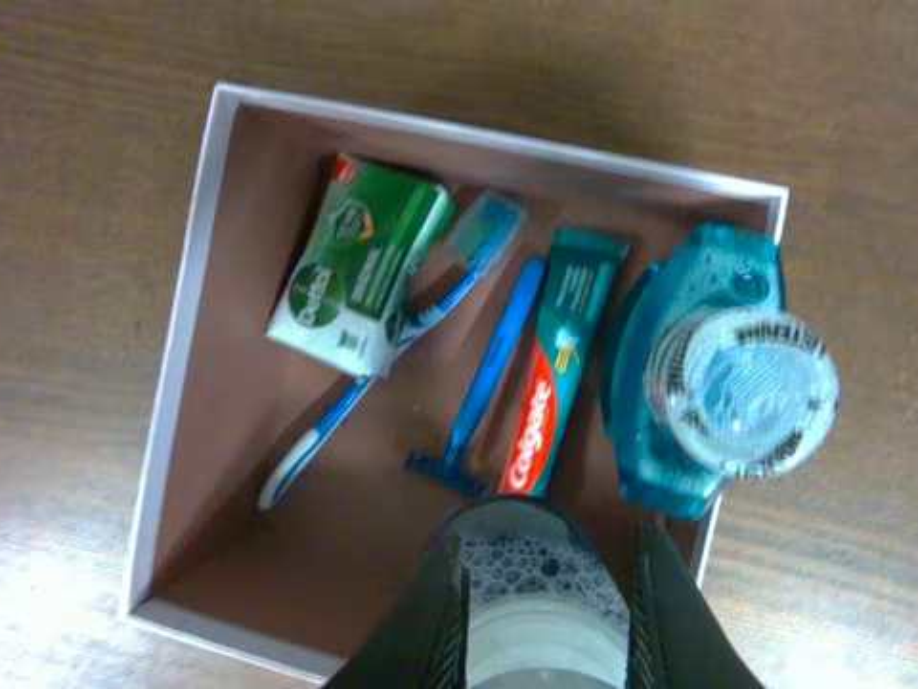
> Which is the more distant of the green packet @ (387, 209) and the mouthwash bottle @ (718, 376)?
green packet
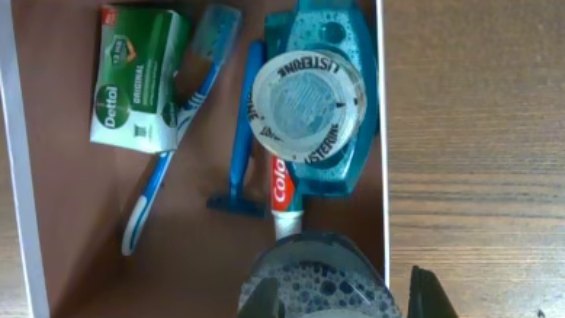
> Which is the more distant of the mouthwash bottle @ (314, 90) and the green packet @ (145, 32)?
green packet
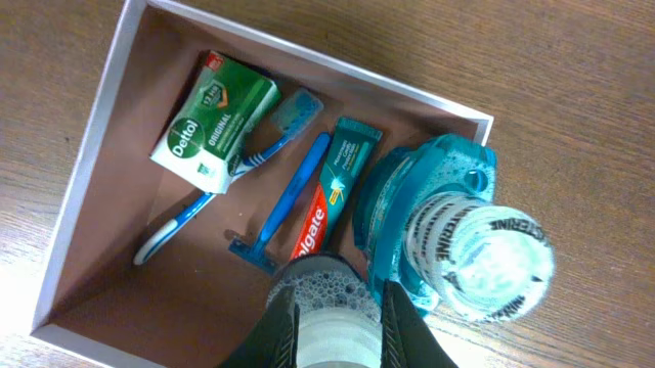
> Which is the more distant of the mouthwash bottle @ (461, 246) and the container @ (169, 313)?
container
